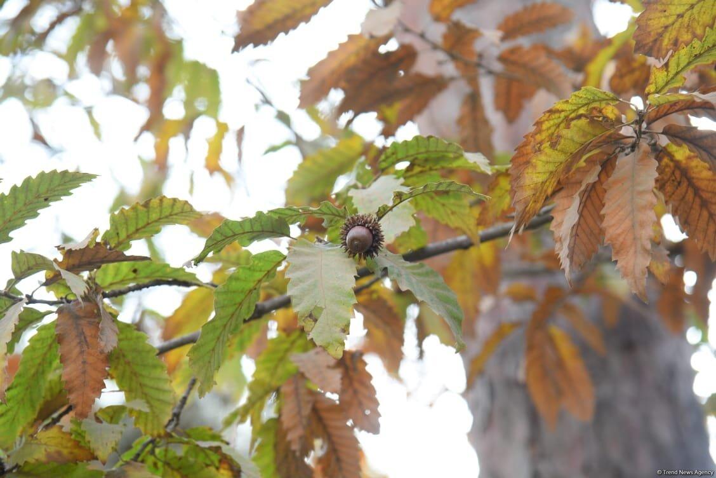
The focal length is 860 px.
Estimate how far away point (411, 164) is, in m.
0.705
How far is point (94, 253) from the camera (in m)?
0.579
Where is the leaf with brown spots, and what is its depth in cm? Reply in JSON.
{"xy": [81, 355], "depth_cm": 57.3}
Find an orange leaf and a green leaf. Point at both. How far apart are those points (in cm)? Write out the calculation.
Orange leaf: at (631, 215), depth: about 53.3 cm
Green leaf: at (230, 314), depth: about 58.0 cm
Gap in the image plane: about 26.2 cm
Depth gap = 58.0 - 53.3 = 4.7 cm
Distance = sqrt(gap in the image plane^2 + depth gap^2) = sqrt(26.2^2 + 4.7^2) = 26.6 cm
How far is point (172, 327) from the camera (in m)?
0.857
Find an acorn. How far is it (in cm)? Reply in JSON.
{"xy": [362, 236], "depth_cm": 55.4}
